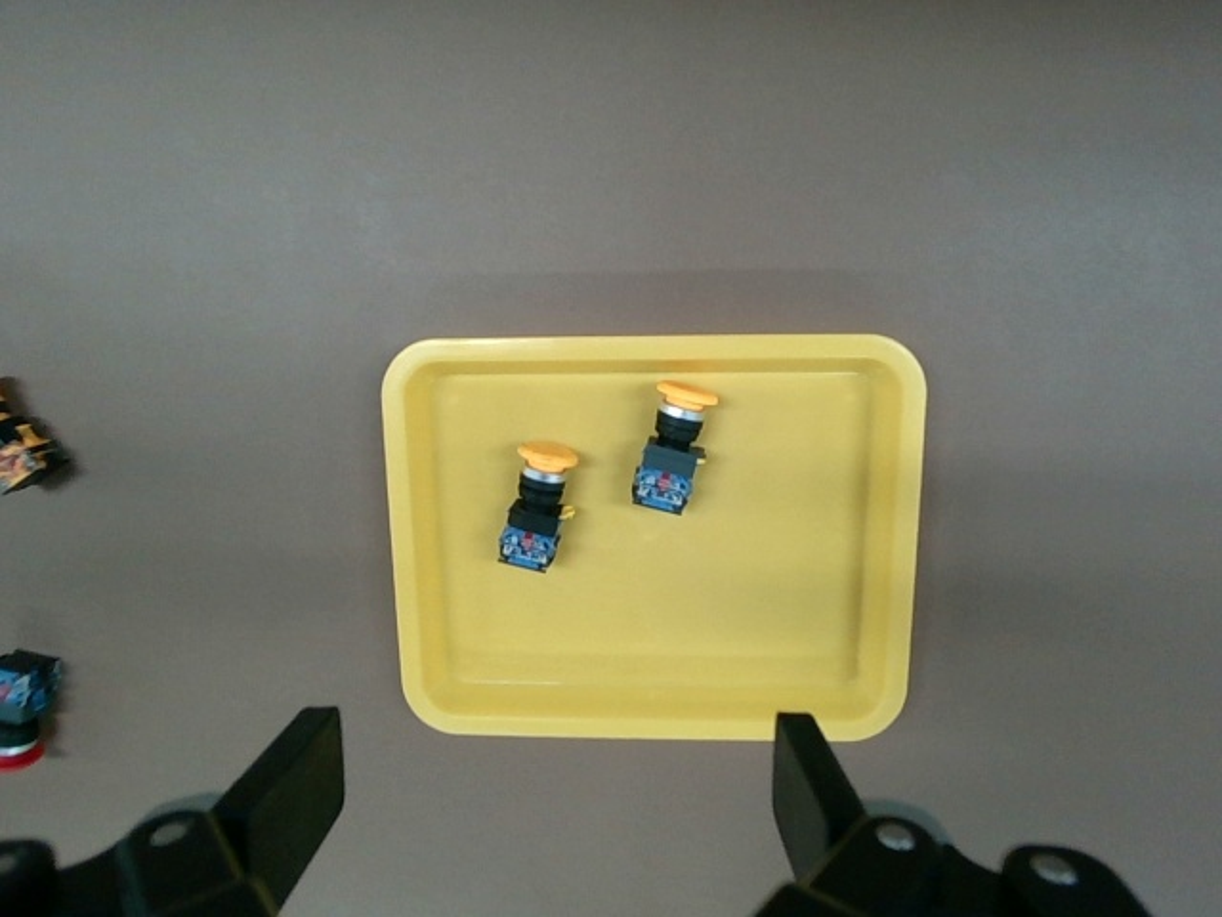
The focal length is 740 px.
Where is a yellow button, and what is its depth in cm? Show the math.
Location: (545, 457)
Opposite edges: (524, 457), (577, 457)
Size in pixels = 577 - 524 = 53 px
Physical size ≈ 3.3 cm
Distance from the camera = focal length · physical size / size in pixels = 740 · 3.3 / 53 = 46.1 cm
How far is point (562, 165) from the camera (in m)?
0.457
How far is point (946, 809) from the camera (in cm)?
51.6
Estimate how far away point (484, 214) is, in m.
0.465
